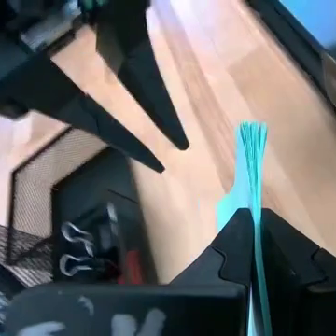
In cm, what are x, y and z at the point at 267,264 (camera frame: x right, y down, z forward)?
(2.7, 2.6, 7.9)

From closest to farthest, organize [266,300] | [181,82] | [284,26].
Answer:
[266,300] < [284,26] < [181,82]

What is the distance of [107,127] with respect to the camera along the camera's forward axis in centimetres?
15.7

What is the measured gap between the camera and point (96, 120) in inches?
6.08

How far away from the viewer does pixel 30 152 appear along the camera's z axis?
0.43 metres

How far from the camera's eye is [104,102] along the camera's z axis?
38.3 centimetres

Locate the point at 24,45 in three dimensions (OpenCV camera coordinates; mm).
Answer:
(-54, -47, 125)

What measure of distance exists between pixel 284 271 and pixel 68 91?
0.396ft

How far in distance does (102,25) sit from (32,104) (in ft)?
0.16

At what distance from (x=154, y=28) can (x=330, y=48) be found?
283 mm

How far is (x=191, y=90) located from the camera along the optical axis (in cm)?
30.4

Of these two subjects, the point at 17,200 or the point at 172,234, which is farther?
the point at 17,200

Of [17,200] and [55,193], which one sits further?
[17,200]

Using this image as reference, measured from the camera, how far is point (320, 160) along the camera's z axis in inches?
7.62

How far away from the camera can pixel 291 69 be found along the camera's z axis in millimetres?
243

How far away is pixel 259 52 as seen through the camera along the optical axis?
0.895 feet
